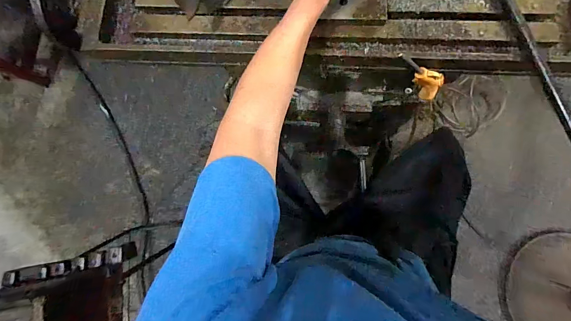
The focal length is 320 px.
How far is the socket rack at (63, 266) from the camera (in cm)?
62.7
